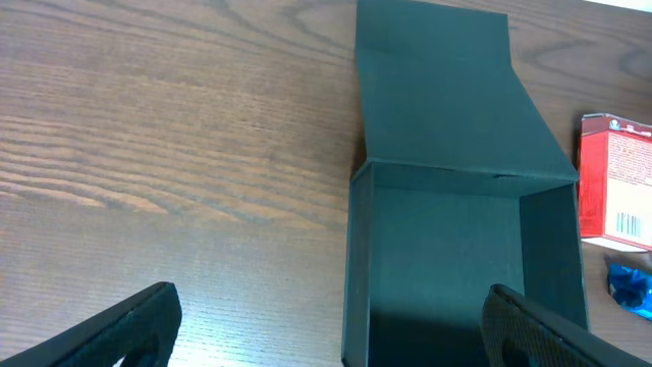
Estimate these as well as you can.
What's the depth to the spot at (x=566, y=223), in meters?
0.306 meters
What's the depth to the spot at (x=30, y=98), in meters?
0.339 meters
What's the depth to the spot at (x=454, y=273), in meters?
0.350 meters
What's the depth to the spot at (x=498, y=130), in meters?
0.328 meters
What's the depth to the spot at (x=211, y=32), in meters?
0.378 meters
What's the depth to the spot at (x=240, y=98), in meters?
0.365 meters
